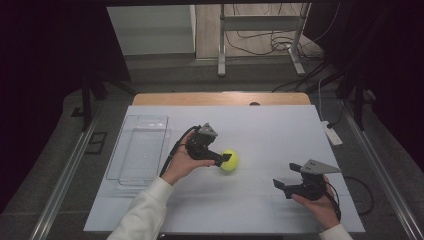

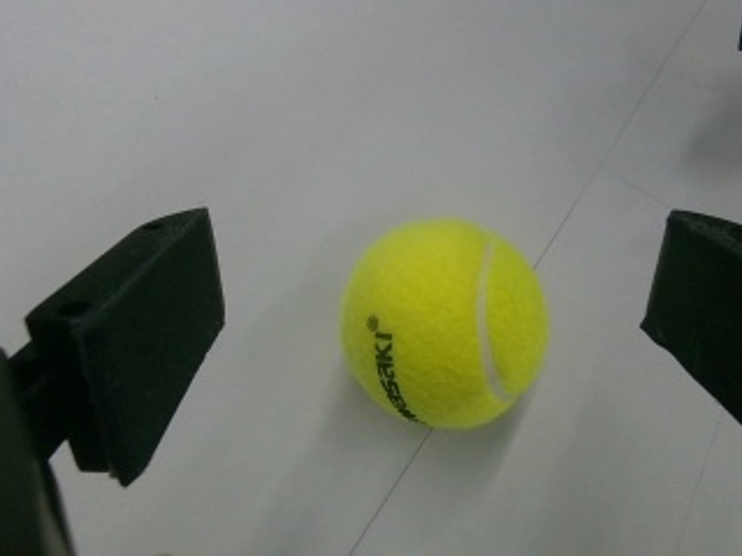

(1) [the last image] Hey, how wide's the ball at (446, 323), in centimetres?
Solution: about 6.2 cm
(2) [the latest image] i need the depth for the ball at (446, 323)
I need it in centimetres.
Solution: about 13.3 cm
